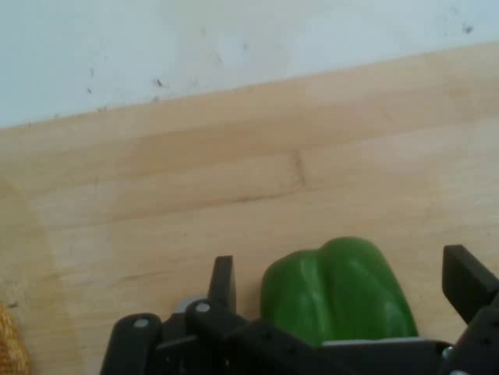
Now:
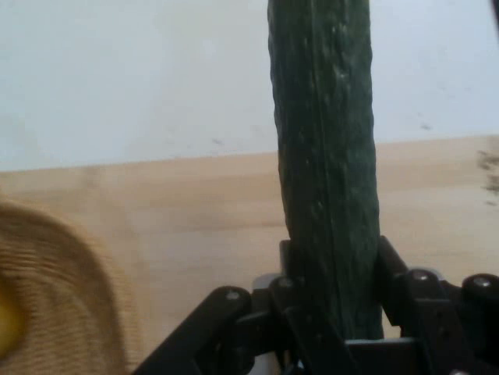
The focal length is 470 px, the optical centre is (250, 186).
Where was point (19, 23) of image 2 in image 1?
out of view
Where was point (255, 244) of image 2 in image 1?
[223, 231]
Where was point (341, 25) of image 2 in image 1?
out of view
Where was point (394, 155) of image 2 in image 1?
[424, 74]
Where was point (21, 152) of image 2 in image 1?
out of view
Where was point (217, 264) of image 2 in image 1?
[167, 266]
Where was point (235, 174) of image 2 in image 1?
[187, 129]
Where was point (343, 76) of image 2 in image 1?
out of view
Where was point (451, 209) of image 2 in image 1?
out of view
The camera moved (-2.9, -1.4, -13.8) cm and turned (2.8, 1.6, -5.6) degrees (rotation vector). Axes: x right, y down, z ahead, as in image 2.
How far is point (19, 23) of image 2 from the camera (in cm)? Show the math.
Match in image 1: out of view, so can't triangulate
Depth ≈ 49.9 cm
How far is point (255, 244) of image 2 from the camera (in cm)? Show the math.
Match in image 1: (223, 231)
Lens distortion: small
With the camera's turn undone = (223, 231) rotated by (-2.8, -1.6, 5.6) degrees = (204, 251)
Parallax in x = 204 - 255 = -51 px
Pixels from centre = 204 - 250 = -46 px
Depth = (focal length × move right - pixels from centre × move ahead) / parallax = (470 × (-2.9) - (-46) × (-13.8)) / (-51) = (-1363 - 634.8) / (-51) = -1997.8 / (-51) = 39.2 cm
